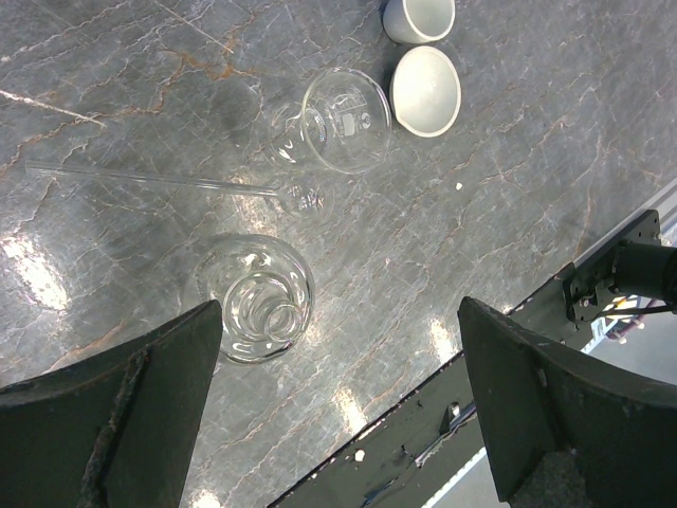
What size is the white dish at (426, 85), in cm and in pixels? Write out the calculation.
Physical size ≈ 6.4 cm
Edge pixels: (425, 47), (425, 137)
Size in pixels = 137 - 47 = 90 px
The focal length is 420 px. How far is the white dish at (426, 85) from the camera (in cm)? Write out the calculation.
Distance from the camera = focal length · physical size / size in pixels = 420 · 6.4 / 90 = 29.9 cm
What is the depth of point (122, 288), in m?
0.247
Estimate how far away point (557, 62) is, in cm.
41.5
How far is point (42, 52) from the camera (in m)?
0.213
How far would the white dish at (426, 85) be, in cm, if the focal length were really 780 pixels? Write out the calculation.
Distance from the camera = focal length · physical size / size in pixels = 780 · 6.4 / 90 = 55.5 cm
